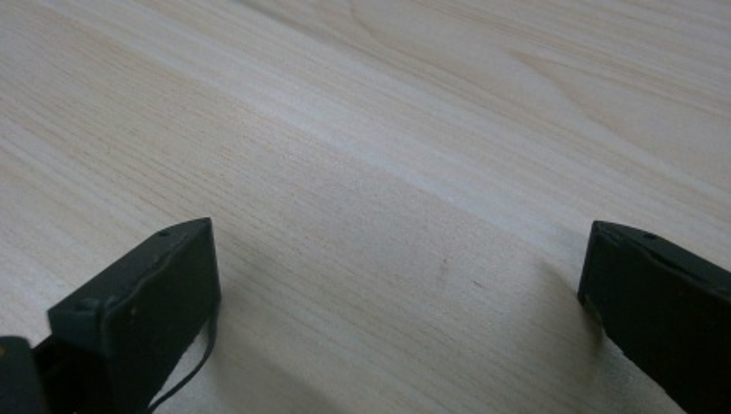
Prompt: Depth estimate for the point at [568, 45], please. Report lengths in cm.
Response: 14.2 cm

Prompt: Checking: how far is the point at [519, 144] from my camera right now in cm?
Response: 12.2 cm

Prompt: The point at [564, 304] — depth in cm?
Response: 9.9 cm

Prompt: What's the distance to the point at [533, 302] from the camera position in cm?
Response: 9.9 cm

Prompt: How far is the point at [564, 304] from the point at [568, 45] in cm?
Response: 10.0 cm

